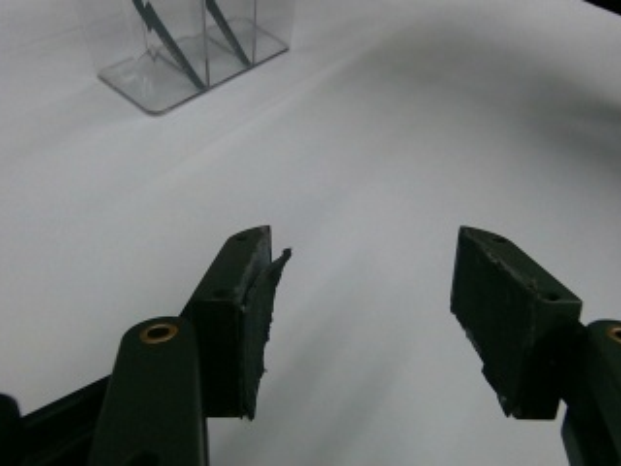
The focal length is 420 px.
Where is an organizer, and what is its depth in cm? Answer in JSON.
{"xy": [169, 45], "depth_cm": 23.0}
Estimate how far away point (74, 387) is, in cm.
15.9
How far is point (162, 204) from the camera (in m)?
0.22
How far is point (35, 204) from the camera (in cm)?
20.4
